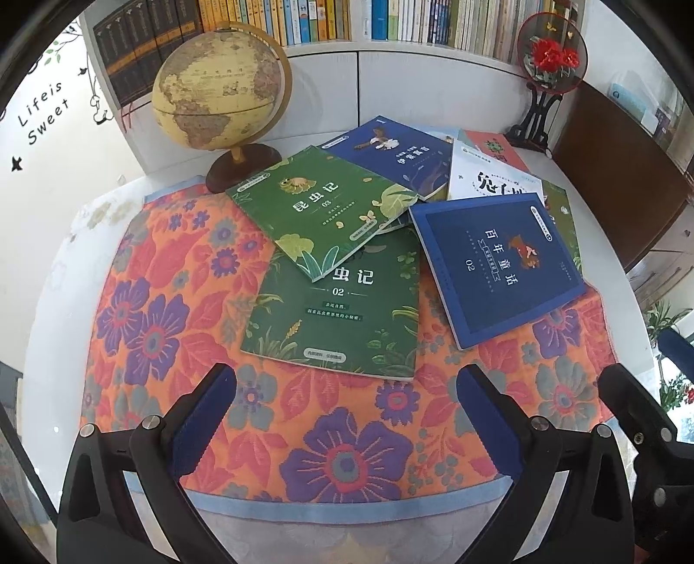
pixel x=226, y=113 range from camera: 24.3 cm
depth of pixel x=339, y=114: 43.1 cm
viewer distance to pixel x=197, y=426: 7.2 cm
